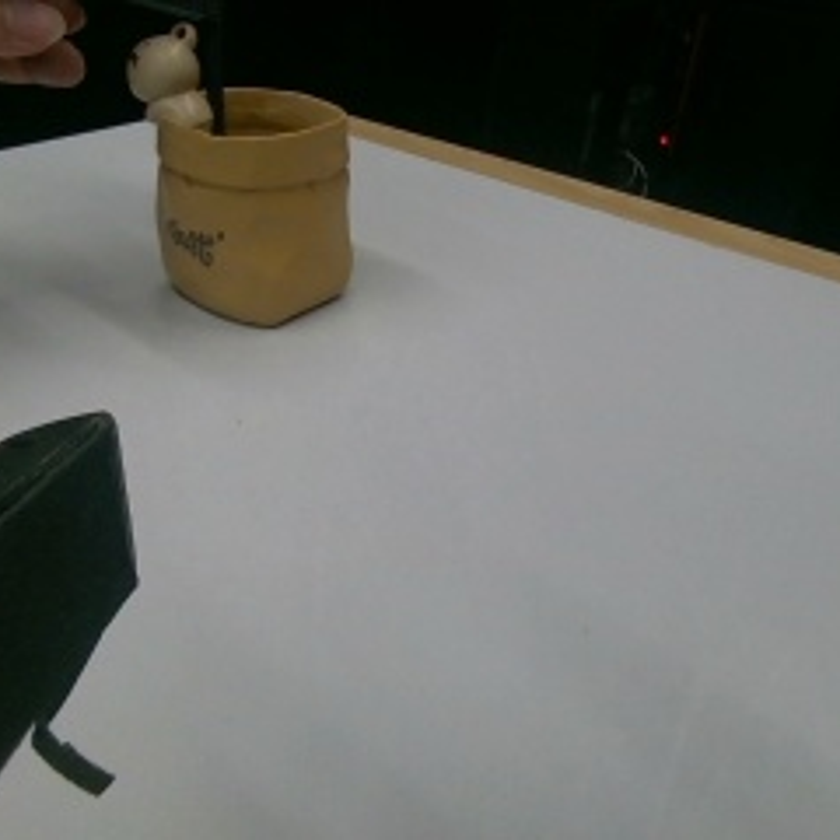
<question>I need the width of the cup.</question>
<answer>~75 mm</answer>
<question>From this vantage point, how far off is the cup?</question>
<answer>~278 mm</answer>
